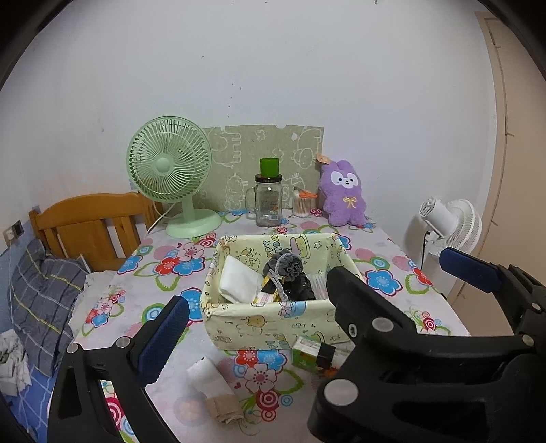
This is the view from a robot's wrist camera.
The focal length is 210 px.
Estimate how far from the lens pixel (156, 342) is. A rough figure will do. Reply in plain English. 0.07m, roughly.
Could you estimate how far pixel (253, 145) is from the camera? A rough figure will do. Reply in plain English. Somewhere near 0.61m.
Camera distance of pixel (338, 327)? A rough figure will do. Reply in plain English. I'd say 0.24m.
